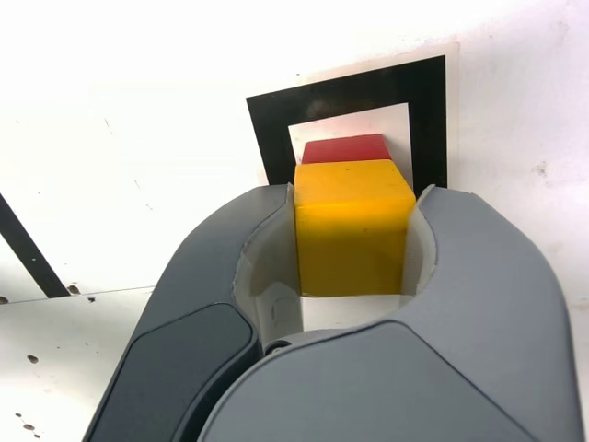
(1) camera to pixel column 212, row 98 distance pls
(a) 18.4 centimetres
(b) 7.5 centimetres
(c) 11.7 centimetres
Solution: (a)
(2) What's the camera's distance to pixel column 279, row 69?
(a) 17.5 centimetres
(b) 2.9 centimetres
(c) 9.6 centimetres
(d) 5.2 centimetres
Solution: (a)
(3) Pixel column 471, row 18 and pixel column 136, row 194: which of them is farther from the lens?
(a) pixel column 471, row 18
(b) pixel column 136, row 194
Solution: (b)
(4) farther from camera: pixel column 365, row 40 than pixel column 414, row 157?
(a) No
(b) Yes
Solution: (a)
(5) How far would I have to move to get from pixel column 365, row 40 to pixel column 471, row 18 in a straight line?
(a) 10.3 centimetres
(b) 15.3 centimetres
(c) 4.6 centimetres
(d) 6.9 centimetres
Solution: (c)
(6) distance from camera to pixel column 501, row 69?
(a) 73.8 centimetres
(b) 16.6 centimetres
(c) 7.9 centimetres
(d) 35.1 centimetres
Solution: (b)
